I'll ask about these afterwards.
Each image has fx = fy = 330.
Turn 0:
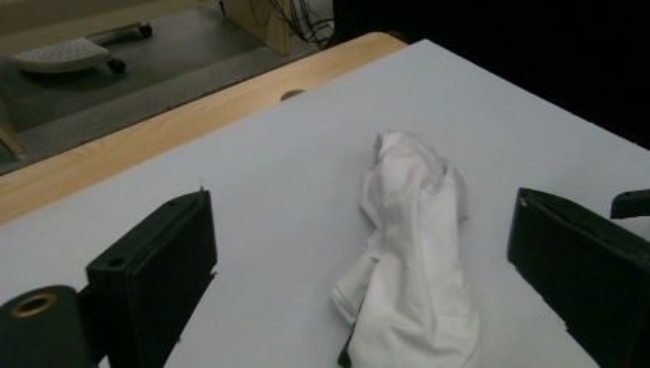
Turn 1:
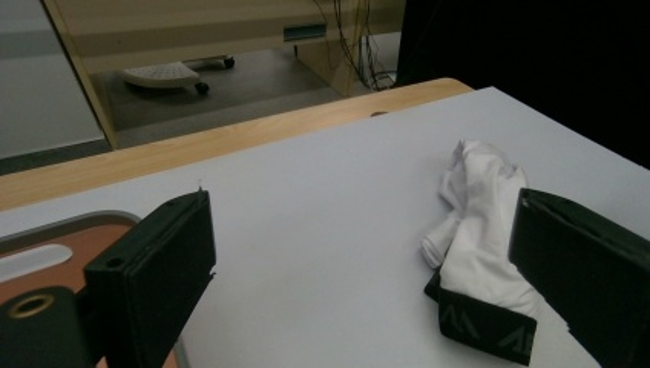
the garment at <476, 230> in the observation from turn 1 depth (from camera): 12in.
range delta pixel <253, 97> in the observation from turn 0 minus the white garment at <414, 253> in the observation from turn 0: 10in.
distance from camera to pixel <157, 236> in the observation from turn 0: 3in.
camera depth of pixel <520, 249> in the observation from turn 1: 3in.
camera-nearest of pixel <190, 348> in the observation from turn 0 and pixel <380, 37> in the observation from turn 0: Pixel <190, 348> in the observation from turn 0.
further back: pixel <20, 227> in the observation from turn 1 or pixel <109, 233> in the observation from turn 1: Pixel <20, 227> in the observation from turn 1.
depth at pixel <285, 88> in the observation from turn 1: 75in.
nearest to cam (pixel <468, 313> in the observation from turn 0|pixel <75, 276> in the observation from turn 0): Pixel <468, 313> in the observation from turn 0.
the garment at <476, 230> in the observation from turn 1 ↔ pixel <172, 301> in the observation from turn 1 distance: 11in.
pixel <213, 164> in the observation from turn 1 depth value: 17in.
